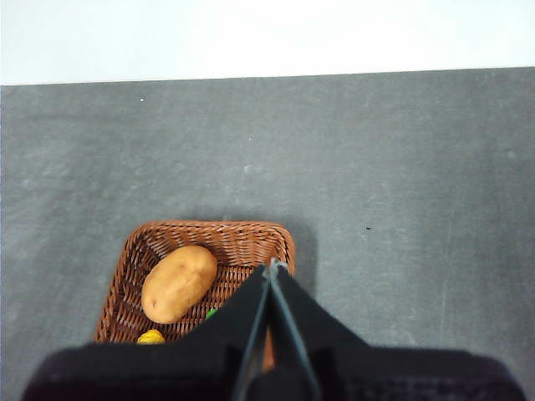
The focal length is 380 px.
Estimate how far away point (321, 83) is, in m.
0.61
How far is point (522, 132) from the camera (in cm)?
51.6
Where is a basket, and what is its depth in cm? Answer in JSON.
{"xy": [242, 238], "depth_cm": 42.3}
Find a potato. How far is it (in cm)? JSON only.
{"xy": [179, 282], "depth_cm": 38.8}
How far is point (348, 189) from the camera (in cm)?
50.3
